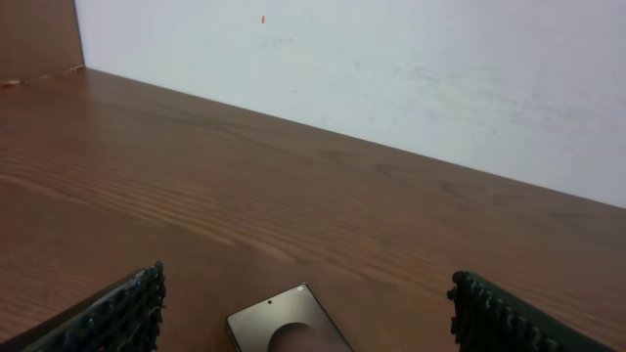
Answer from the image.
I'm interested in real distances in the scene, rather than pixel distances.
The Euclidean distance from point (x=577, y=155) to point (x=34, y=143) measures 85.6 centimetres.
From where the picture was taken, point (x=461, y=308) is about 9.1 centimetres away.
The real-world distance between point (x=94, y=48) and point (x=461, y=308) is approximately 72.8 centimetres.
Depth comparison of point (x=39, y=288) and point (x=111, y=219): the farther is point (x=111, y=219).
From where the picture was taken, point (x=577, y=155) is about 58.5 centimetres away.
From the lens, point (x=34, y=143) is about 38.6 centimetres away.
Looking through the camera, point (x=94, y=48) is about 58.7 centimetres away.
